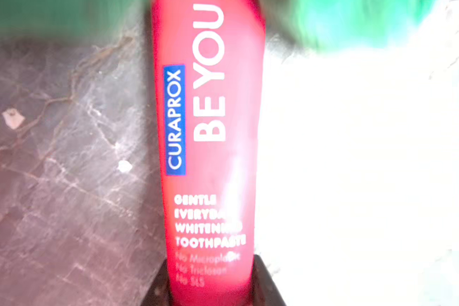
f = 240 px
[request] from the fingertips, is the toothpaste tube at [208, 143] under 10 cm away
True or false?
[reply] true
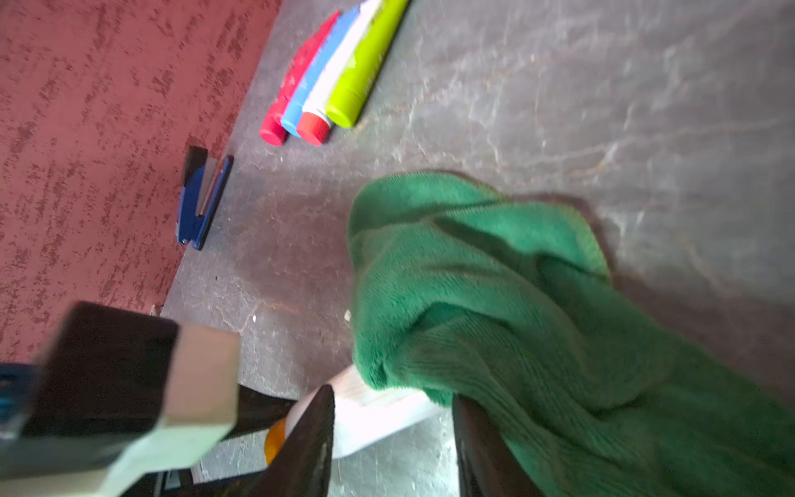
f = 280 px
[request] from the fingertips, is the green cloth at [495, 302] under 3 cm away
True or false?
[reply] false
